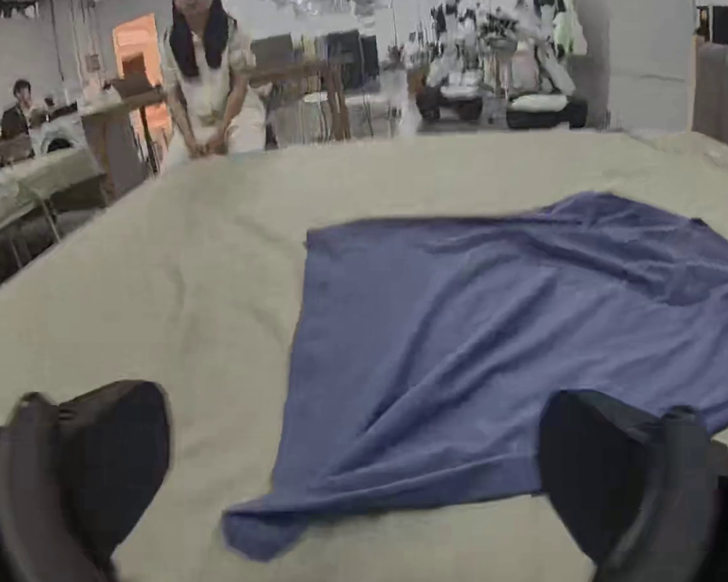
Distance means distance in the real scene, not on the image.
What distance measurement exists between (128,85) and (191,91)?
1242 mm

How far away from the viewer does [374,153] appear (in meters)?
0.976

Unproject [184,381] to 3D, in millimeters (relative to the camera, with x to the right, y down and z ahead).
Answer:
(-178, 98, 345)

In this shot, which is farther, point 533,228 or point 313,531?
point 533,228

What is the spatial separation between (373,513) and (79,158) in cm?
210.9

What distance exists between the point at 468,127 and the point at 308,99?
1542 millimetres

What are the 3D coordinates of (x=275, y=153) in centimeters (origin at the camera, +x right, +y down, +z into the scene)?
(-28.6, -43.6, 110.6)

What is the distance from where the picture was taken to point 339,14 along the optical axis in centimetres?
612.2

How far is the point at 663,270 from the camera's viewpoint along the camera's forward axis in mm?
376

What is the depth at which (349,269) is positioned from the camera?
1.613ft

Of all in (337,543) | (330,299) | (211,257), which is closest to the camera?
(337,543)

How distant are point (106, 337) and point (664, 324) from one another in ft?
2.163

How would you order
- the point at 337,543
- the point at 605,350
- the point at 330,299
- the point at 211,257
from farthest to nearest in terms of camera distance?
1. the point at 211,257
2. the point at 330,299
3. the point at 605,350
4. the point at 337,543

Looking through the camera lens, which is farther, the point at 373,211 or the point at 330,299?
the point at 373,211

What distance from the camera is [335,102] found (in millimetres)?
1771

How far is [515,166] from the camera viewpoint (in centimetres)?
78.3

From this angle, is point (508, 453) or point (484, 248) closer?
point (508, 453)

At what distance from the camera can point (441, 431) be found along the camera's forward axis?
280 millimetres

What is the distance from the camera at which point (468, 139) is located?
1.019 m

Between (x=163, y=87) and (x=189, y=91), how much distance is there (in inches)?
5.38

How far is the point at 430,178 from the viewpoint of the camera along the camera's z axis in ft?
2.509

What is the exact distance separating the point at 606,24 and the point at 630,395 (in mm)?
3488

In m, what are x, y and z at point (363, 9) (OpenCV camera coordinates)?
(0.026, -5.700, 6.074)
